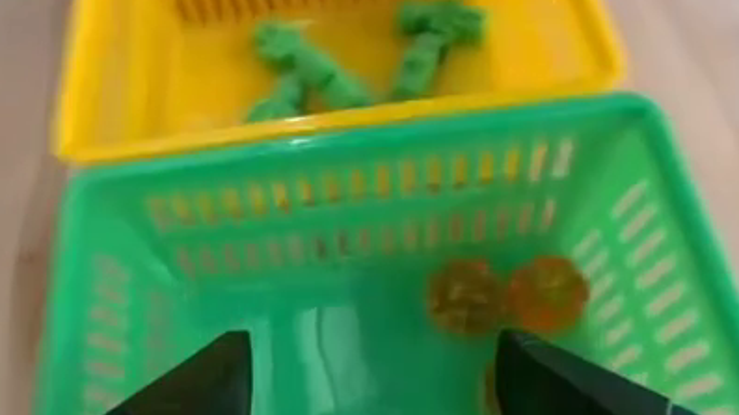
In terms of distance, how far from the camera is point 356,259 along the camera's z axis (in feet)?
0.629

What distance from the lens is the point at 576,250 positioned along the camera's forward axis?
183 millimetres

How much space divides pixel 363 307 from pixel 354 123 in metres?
0.062

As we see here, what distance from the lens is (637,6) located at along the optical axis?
251 millimetres

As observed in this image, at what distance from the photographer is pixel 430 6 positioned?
243 mm

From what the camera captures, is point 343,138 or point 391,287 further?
point 391,287

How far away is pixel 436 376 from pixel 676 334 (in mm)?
65

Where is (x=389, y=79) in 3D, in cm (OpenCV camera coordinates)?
(0.7, -4.8, 23.4)

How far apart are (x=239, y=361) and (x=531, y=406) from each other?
4.5 cm

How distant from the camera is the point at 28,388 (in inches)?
7.17

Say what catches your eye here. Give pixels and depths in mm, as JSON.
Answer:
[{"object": "green tray", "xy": [108, 380], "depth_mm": 146}]

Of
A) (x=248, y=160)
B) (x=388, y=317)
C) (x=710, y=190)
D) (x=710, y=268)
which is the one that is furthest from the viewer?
(x=710, y=190)

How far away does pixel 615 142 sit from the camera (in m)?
0.161

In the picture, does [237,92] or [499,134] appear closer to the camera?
[499,134]

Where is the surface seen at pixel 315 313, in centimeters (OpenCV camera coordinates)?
(-1.7, 3.4, 18.8)

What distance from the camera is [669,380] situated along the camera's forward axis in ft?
0.474

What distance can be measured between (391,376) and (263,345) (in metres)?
0.041

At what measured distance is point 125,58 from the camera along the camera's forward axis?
0.662ft
